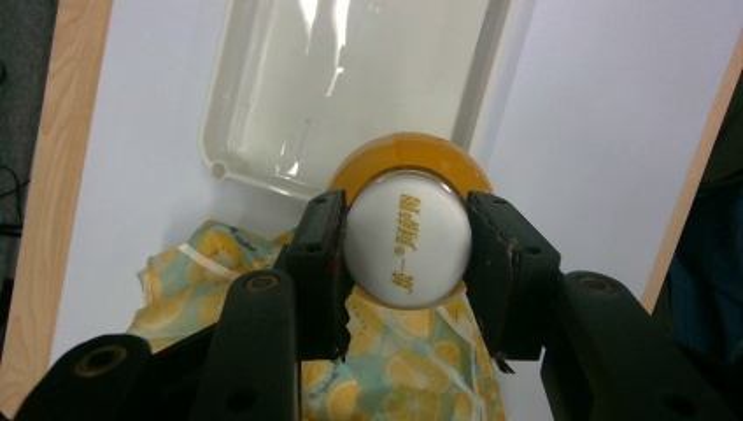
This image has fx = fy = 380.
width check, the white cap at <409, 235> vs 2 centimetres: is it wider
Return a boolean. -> true
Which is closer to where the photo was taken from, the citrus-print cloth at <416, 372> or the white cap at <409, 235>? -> white cap
